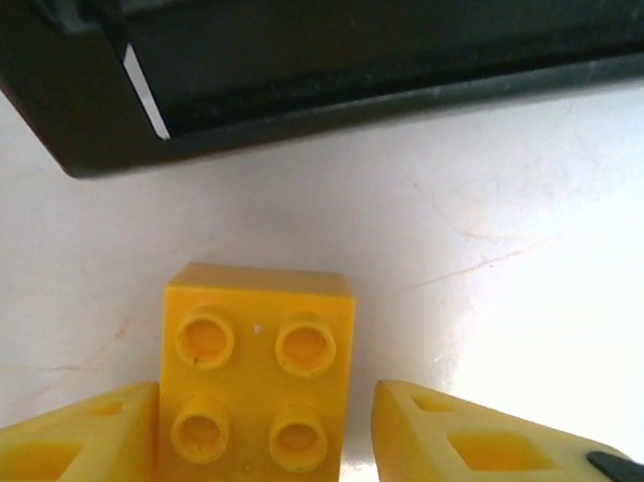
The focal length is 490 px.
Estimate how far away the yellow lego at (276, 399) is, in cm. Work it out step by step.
Real size ≈ 3.1 cm
Edges: (160, 393), (346, 403)
Size in pixels = √((346 − 160)² + (403 − 393)²) = 186 px
Depth = focal length × real size / size in pixels = 490 × 3.1 / 186 = 8.2 cm
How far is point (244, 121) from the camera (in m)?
0.066
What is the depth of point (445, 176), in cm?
9.7
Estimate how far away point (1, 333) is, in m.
0.104
